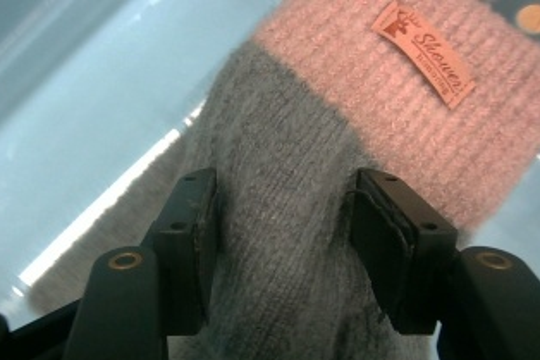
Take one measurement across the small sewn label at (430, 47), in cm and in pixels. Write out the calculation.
Actual size ≈ 1.1 cm
Edges: (415, 62), (442, 36)
Size in pixels = sqrt((442 - 415)^2 + (62 - 36)^2) = 37 px
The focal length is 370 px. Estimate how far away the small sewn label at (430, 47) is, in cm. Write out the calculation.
Depth = focal length * actual size / size in pixels = 370 * 1.1 / 37 = 11.0 cm
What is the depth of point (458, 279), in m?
0.069
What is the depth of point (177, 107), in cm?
13.9
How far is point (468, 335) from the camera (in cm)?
6.3
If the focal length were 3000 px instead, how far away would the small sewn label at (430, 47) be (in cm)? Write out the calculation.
Depth = focal length * actual size / size in pixels = 3000 * 1.1 / 37 = 89.2 cm
